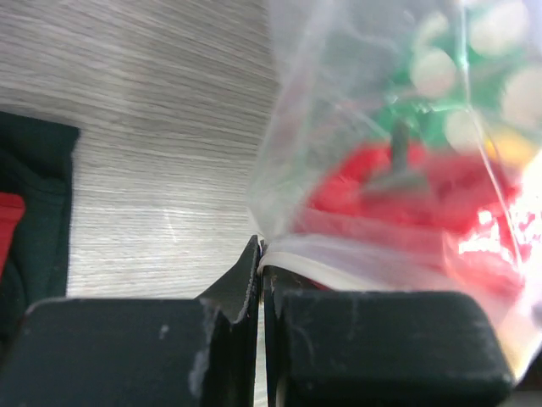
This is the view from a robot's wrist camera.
| farther item, the spot at pixel (290, 142) vs the spot at pixel (256, 35) | spot at pixel (290, 142) |
| depth of the spot at pixel (155, 77) (inches) | 7.2 |
| distance camera to the spot at pixel (238, 212) (inches) | 9.6 |
| far object the spot at pixel (334, 116) vs the spot at pixel (306, 348) | spot at pixel (334, 116) |
| the spot at pixel (78, 346) depth (inches) | 1.2 |
| the spot at pixel (334, 116) to the spot at pixel (238, 212) dist (inches) | 4.0 |
